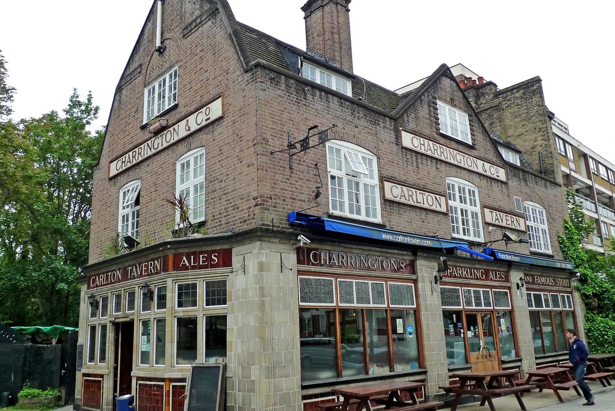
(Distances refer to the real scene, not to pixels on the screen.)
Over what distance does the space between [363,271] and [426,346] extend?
2802 mm

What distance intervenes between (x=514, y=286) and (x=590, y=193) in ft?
117

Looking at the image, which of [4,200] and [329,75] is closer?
[329,75]

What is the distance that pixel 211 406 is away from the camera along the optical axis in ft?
31.5

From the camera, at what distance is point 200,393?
9.79 m

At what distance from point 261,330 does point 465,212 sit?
924cm

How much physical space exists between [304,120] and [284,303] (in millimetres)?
4333

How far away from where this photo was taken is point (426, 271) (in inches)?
542

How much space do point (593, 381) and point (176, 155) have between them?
49.4 feet

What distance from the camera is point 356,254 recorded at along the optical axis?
39.4 ft

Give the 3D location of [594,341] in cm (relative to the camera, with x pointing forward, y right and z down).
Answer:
(1953, 1059, 503)

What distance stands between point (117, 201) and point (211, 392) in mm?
7657

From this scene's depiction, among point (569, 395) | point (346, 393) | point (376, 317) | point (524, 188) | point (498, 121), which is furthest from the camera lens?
point (498, 121)

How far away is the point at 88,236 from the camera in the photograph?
2791 cm

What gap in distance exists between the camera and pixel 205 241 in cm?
1064

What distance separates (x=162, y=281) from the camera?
11.1m

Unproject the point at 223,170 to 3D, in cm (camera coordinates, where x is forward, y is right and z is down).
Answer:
(1153, -188, -78)

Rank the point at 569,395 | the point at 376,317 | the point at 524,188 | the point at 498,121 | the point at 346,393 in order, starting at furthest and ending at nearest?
the point at 498,121, the point at 524,188, the point at 569,395, the point at 376,317, the point at 346,393

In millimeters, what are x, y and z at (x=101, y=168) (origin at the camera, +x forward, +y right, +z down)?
(16428, -6604, -1186)

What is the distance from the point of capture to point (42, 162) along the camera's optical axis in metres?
26.8

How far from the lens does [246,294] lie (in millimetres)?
9998

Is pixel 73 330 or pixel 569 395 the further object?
pixel 73 330

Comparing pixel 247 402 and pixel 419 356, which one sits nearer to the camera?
pixel 247 402
